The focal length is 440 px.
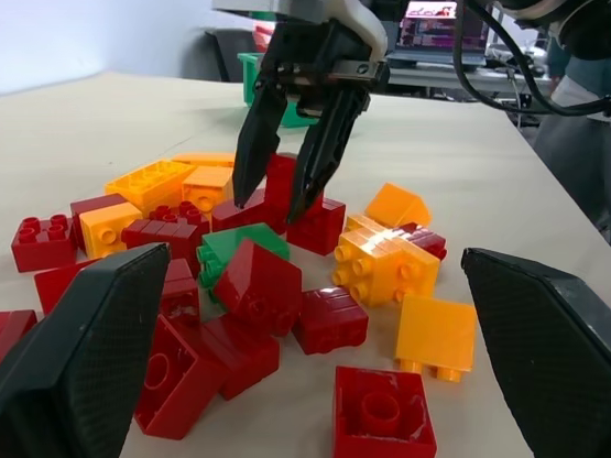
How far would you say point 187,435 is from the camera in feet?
0.51

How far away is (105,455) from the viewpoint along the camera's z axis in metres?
0.07

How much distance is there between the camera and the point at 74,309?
0.210 ft

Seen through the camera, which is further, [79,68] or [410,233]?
[79,68]

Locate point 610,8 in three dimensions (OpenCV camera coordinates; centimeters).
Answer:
(18.6, -13.5, 27.0)

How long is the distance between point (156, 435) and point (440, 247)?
186 millimetres

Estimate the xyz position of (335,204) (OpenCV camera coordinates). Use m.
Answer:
(0.018, -0.015, 0.271)

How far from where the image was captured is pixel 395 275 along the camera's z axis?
0.746 feet

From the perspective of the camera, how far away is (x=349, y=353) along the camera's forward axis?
0.669ft

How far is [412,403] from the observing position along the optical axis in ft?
0.48

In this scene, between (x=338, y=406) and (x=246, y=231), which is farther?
(x=246, y=231)

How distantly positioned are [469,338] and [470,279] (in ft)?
0.31

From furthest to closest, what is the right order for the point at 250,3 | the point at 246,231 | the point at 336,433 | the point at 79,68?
the point at 79,68
the point at 246,231
the point at 250,3
the point at 336,433

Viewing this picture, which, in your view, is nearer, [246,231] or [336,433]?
[336,433]

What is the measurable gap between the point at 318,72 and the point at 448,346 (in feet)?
0.47

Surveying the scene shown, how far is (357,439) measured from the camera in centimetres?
13.7

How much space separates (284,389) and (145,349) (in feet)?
0.36

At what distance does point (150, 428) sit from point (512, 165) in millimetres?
467

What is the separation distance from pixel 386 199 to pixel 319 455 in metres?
0.19

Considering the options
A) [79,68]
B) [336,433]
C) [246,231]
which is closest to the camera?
[336,433]

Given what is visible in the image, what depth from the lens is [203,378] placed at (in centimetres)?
14.3

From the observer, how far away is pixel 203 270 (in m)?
0.23

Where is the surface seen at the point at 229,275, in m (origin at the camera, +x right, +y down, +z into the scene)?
(-0.034, 0.021, 0.194)
